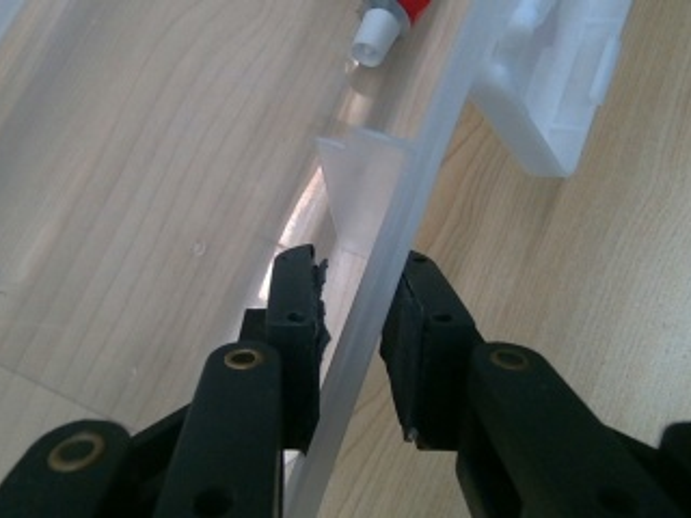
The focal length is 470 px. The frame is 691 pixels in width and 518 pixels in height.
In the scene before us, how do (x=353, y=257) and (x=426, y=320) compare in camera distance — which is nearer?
(x=426, y=320)

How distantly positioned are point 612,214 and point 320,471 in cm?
15.1

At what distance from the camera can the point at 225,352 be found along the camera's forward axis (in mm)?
74

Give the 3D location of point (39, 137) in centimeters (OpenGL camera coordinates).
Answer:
(-13.3, 5.3, -19.2)

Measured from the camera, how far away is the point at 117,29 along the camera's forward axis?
0.202m

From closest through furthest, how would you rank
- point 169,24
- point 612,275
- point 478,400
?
point 478,400 < point 612,275 < point 169,24

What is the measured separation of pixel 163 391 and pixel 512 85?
0.150 metres

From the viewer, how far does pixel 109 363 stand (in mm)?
171

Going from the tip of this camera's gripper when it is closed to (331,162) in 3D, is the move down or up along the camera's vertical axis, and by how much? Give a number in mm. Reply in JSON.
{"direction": "up", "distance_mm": 35}

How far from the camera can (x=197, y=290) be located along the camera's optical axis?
0.580 feet

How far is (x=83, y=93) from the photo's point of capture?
0.196 m

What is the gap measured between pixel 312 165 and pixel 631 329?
0.129m

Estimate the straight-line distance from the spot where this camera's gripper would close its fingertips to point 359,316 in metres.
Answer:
0.031

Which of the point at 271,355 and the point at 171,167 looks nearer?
the point at 271,355

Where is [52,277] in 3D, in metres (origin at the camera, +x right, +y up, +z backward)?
(-0.118, -0.007, -0.179)

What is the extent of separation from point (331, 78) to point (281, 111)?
2.5cm

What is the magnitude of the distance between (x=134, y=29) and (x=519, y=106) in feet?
0.590

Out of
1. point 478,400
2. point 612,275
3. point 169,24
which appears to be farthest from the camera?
point 169,24

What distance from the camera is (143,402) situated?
0.168 meters

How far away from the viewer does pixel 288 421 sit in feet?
0.257

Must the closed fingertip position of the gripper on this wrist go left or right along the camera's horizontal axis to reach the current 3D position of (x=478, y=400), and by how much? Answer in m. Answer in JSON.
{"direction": "right", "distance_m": 0.020}

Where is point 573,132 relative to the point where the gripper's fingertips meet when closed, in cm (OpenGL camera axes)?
(6.0, 4.1, -1.4)

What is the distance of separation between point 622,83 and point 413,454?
0.160 m

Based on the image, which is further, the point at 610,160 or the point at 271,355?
the point at 610,160

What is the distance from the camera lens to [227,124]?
0.191 meters

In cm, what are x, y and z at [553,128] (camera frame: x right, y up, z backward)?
(5.2, 3.3, -12.4)

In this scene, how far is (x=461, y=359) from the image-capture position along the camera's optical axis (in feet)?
0.258
